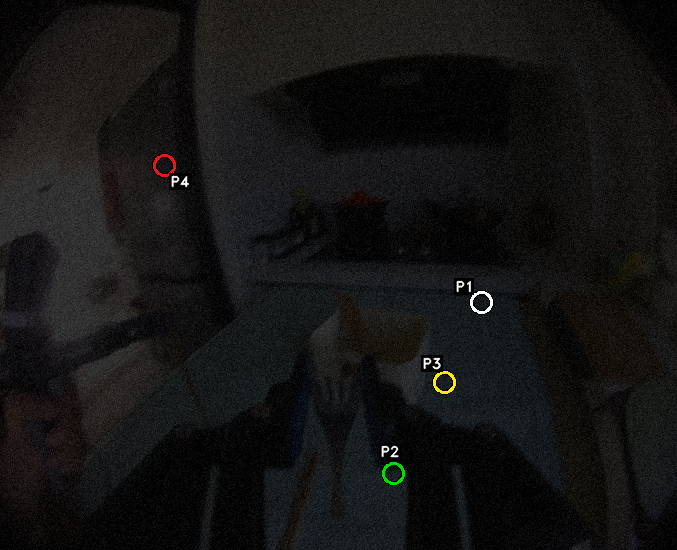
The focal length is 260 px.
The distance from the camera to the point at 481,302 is 61.5 centimeters.
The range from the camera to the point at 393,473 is 27.3 centimeters.
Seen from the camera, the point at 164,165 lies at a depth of 82.0 centimeters.
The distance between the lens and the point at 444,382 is 40.9 centimeters.
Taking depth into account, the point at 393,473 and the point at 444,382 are 19.5 centimeters apart.
